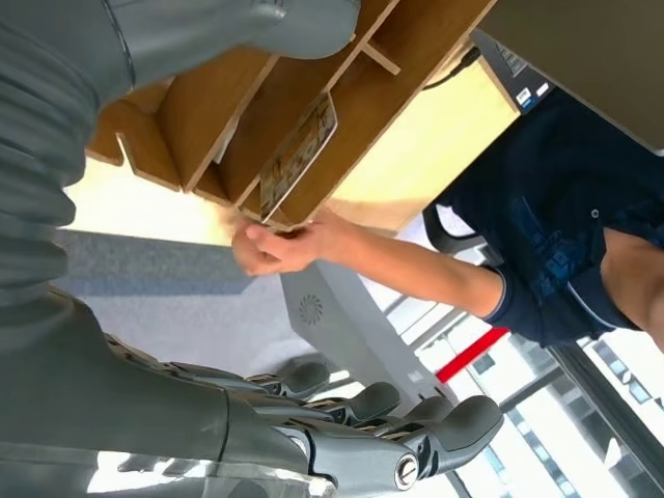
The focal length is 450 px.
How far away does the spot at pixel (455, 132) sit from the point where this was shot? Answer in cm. Around 52.4cm
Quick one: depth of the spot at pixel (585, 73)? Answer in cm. Around 21.7cm
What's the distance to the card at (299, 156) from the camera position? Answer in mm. Around 190mm
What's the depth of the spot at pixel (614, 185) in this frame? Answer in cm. Around 61.5cm
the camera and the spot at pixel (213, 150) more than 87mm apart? Yes
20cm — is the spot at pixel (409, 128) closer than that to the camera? No
